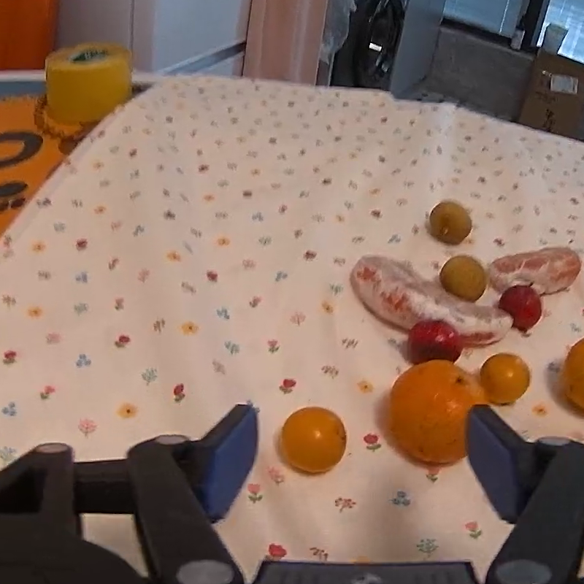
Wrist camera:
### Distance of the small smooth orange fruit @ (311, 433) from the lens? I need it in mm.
198 millimeters

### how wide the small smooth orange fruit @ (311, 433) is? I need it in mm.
25 millimeters

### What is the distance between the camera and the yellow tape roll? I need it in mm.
379 millimeters

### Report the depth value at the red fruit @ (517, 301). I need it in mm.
290 millimeters

